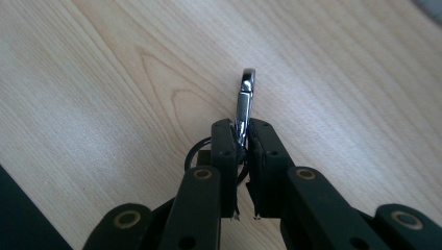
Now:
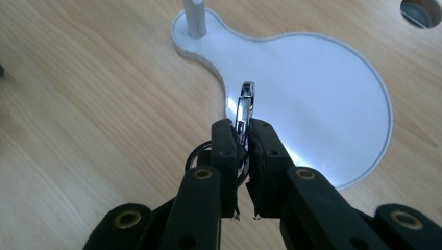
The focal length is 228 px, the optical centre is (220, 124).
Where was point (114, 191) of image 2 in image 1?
[172, 19]
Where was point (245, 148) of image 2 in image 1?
moved
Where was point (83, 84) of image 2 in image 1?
out of view
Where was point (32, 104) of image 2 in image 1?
out of view
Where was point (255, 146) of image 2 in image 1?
on the gripper
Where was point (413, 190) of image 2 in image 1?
out of view
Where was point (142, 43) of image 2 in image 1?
out of view
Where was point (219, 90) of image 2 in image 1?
out of view
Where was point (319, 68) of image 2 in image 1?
out of view
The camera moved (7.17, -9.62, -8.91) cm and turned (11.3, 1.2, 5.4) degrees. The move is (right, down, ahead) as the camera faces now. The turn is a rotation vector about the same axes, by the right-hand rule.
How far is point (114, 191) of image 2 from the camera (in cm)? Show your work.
In image 1: (172, 19)
Lens distortion: small
Without the rotation = (172, 19) rotated by (-11.3, -1.2, -5.4) degrees = (163, 74)
Shift in y = 74 − 191 = -117 px
Pixels from centre = 74 − 124 = -50 px
Depth = (focal length × move down − pixels from centre × move ahead) ÷ shift = (228 × (-9.62) − (-50) × (-8.91)) ÷ (-117) = (-2193.36 − 445.5) ÷ (-117) = -2638.86 ÷ (-117) = 22.6 cm
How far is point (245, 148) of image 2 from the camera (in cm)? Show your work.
In image 1: it moved, so can't triangulate
Estimated depth ≈ 10.0 cm
